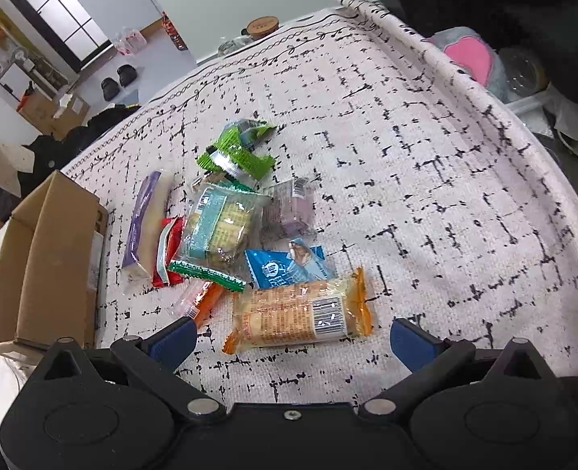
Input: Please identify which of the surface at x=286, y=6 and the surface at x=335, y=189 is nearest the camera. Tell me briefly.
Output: The surface at x=335, y=189 is closest.
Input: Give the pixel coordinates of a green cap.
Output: This photo doesn't show any green cap.
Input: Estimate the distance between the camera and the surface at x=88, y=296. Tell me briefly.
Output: 27 centimeters, roughly.
